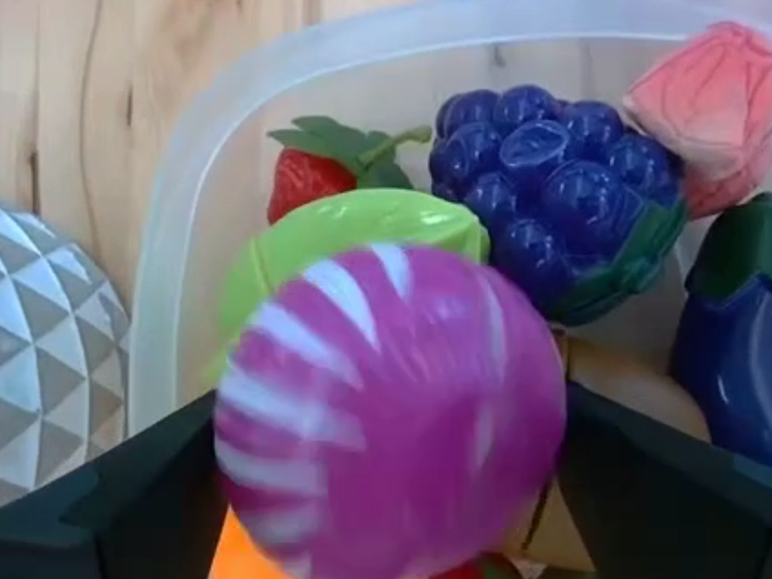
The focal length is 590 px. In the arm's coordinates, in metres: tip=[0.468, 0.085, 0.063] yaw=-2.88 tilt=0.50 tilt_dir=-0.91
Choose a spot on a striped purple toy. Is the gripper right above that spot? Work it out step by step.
Striped purple toy: pixel (290, 428)
Where the gripper would land: (387, 411)
Error right in the image ≈ -0.009 m
Error up in the image ≈ -0.001 m
Image right, in the arm's axes = (cos(yaw), sin(yaw)) = (cos(-2.88), sin(-2.88)) = (-0.966, -0.259)
Image up, in the arm's axes = (-sin(yaw), cos(yaw)) = (0.259, -0.966)
Move = error right × image right + error up × image up = -0.009 × (-0.966, -0.259) + (-0.001) × (0.259, -0.966) = (0.008, 0.003) m
Goal = tip + move = (0.468, 0.085) + (0.008, 0.003) = (0.476, 0.088) m
Distance to move = √(0.008² + 0.003²) = 0.009 m
Lined up (within 0.02 m)? 0.009 < 0.02, so yes
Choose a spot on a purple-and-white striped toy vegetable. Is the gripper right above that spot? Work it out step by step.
Purple-and-white striped toy vegetable: pixel (386, 412)
Where the gripper would land: (387, 411)
Error right in the image ≈ 0.004 m
Error up in the image ≈ 0.002 m
Image right, in the arm's axes = (cos(yaw), sin(yaw)) = (cos(-2.88), sin(-2.88)) = (-0.966, -0.259)
Image up, in the arm's axes = (-sin(yaw), cos(yaw)) = (0.259, -0.966)
Move = error right × image right + error up × image up = 0.004 × (-0.966, -0.259) + 0.002 × (0.259, -0.966) = (-0.003, -0.003) m
Goal = tip + move = (0.468, 0.085) + (-0.003, -0.003) = (0.465, 0.082) m
Distance to move = √((-0.003)² + (-0.003)²) = 0.004 m
Lined up (within 0.02 m)? 0.004 < 0.02, so yes
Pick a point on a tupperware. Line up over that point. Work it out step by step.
Tupperware: pixel (290, 84)
Where the gripper would land: (387, 411)
Error right in the image ≈ -0.036 m
Error up in the image ≈ 0.096 m
Image right, in the arm's axes = (cos(yaw), sin(yaw)) = (cos(-2.88), sin(-2.88)) = (-0.966, -0.259)
Image up, in the arm's axes = (-sin(yaw), cos(yaw)) = (0.259, -0.966)
Move = error right × image right + error up × image up = -0.036 × (-0.966, -0.259) + 0.096 × (0.259, -0.966) = (0.060, -0.083) m
Goal = tip + move = (0.468, 0.085) + (0.060, -0.083) = (0.528, 0.002) m
Distance to move = √(0.060² + (-0.083)²) = 0.102 m
Lined up already (within 0.02 m)? 0.102 ≥ 0.02, so no
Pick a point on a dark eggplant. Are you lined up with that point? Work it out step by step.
Dark eggplant: pixel (765, 346)
Where the gripper would land: (387, 411)
Error right in the image ≈ 0.076 m
Error up in the image ≈ 0.012 m
Image right, in the arm's axes = (cos(yaw), sin(yaw)) = (cos(-2.88), sin(-2.88)) = (-0.966, -0.259)
Image up, in the arm's axes = (-sin(yaw), cos(yaw)) = (0.259, -0.966)
Move = error right × image right + error up × image up = 0.076 × (-0.966, -0.259) + 0.012 × (0.259, -0.966) = (-0.070, -0.031) m
Goal = tip + move = (0.468, 0.085) + (-0.070, -0.031) = (0.398, 0.054) m
Distance to move = √((-0.070)² + (-0.031)²) = 0.077 m
Lined up (within 0.02 m)? 0.077 ≥ 0.02, so no
